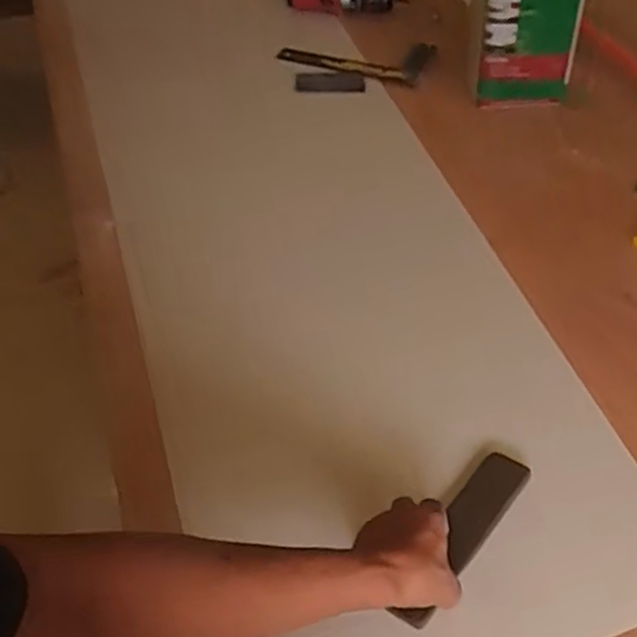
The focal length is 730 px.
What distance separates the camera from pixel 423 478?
0.755 meters

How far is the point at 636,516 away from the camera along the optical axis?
0.664 metres

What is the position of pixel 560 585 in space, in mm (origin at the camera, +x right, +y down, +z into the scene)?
(232, 256, 651)

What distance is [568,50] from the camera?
1.100m

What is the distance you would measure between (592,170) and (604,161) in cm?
2.6

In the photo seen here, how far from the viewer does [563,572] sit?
65.8 cm

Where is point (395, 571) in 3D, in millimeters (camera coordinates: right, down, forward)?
(61, 194, 541)

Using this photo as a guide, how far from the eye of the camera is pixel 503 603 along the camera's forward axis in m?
0.648

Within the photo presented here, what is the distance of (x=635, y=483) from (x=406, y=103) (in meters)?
0.768

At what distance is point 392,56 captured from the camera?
1480 millimetres

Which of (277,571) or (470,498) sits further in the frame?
(470,498)

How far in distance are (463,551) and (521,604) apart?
3.09 inches

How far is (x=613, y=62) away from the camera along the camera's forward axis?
1145 mm

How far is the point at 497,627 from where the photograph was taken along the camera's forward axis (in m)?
0.632

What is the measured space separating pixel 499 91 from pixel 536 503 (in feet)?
2.326

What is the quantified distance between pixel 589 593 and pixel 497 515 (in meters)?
0.113

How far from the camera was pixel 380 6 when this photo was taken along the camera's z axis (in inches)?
54.72

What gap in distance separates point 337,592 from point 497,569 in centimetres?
24.1

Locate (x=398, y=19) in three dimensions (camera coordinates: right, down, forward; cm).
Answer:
(16.4, -55.3, 142.9)
